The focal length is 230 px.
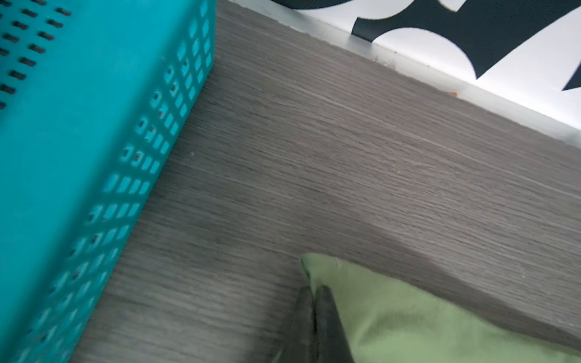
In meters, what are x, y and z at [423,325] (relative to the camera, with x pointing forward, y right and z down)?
(0.131, 0.076, 0.077)

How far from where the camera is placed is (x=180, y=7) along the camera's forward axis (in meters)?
0.087

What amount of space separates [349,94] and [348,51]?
3.6cm

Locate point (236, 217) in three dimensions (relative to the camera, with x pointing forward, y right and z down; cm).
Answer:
(14.3, -3.2, 2.0)

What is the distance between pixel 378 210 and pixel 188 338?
12.8 centimetres

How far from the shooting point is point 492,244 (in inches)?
6.12

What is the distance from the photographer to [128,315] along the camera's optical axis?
0.424 ft

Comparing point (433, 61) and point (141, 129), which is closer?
point (141, 129)

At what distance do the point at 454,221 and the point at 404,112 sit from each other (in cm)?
8.2

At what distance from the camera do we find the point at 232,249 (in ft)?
0.459

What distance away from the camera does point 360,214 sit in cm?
15.1

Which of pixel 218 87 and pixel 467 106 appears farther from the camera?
pixel 467 106

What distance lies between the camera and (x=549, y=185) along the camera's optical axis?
0.171 metres

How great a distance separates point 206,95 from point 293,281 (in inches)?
4.84

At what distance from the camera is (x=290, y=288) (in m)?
0.139

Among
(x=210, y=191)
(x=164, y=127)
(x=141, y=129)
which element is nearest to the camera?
(x=141, y=129)

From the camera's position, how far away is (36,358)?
90 mm

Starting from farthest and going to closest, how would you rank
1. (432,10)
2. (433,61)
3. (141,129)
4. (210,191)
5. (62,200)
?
(433,61) → (432,10) → (210,191) → (141,129) → (62,200)

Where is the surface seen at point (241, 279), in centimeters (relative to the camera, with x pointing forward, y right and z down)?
(13.7, -2.7, 5.2)

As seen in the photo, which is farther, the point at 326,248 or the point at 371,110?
the point at 371,110

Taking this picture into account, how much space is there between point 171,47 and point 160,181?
78mm

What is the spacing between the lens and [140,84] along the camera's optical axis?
3.18 inches
